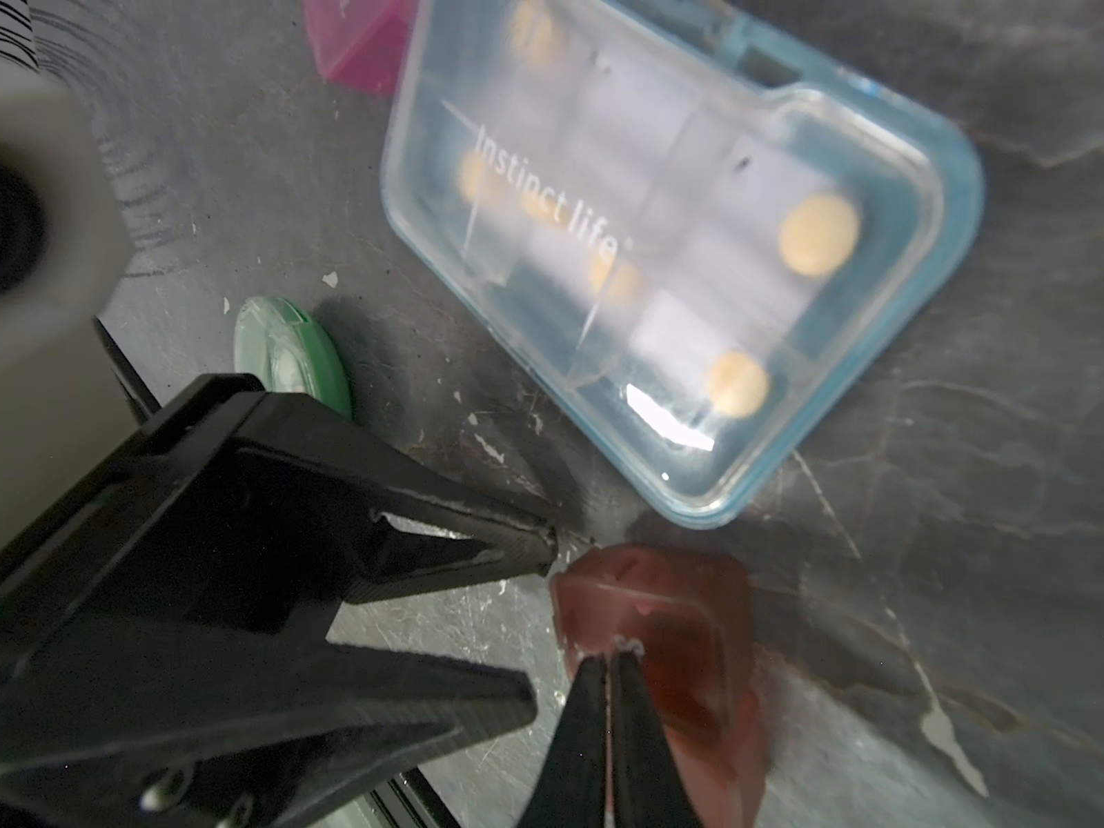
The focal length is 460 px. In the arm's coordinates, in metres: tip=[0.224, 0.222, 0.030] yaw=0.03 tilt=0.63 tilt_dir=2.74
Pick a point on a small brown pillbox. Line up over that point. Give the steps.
Small brown pillbox: at (666, 631)
Where the gripper would land: (669, 609)
Error right in the picture ≈ 0.009 m
Error up in the picture ≈ 0.012 m (as if seen from straight overhead; perspective puts the point's pixel below the landing spot)
Picture right, in the arm's axes = (cos(yaw), sin(yaw)) = (cos(0.03), sin(0.03)) = (1.000, 0.030)
Picture up, in the arm's axes = (-sin(yaw), cos(yaw)) = (-0.030, 1.000)
Move = error right · picture right + error up · picture up = 0.009 · (1.000, 0.030) + 0.012 · (-0.030, 1.000) = (0.009, 0.012) m
Goal = tip + move = (0.224, 0.222) + (0.009, 0.012) = (0.233, 0.234) m
Distance to move = √(0.009² + 0.012²) = 0.015 m
Already lined up (within 0.02 m)? 0.015 < 0.02, so yes
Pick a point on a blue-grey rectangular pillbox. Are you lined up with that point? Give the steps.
Blue-grey rectangular pillbox: at (674, 273)
Where the gripper would land: (669, 609)
Error right in the picture ≈ 0.003 m
Error up in the picture ≈ 0.076 m
Picture right, in the arm's axes = (cos(yaw), sin(yaw)) = (cos(0.03), sin(0.03)) = (1.000, 0.030)
Picture up, in the arm's axes = (-sin(yaw), cos(yaw)) = (-0.030, 1.000)
Move = error right · picture right + error up · picture up = 0.003 · (1.000, 0.030) + 0.076 · (-0.030, 1.000) = (0.001, 0.076) m
Goal = tip + move = (0.224, 0.222) + (0.001, 0.076) = (0.225, 0.298) m
Distance to move = √(0.001² + 0.076²) = 0.076 m
Lined up (within 0.02 m)? 0.076 ≥ 0.02, so no
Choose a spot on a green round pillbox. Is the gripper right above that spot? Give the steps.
Green round pillbox: at (294, 350)
Where the gripper would land: (669, 609)
Error right in the picture ≈ -0.144 m
Error up in the picture ≈ 0.053 m
Picture right, in the arm's axes = (cos(yaw), sin(yaw)) = (cos(0.03), sin(0.03)) = (1.000, 0.030)
Picture up, in the arm's axes = (-sin(yaw), cos(yaw)) = (-0.030, 1.000)
Move = error right · picture right + error up · picture up = -0.144 · (1.000, 0.030) + 0.053 · (-0.030, 1.000) = (-0.146, 0.049) m
Goal = tip + move = (0.224, 0.222) + (-0.146, 0.049) = (0.078, 0.271) m
Distance to move = √((-0.146)² + 0.049²) = 0.154 m
Lined up (within 0.02 m)? 0.154 ≥ 0.02, so no
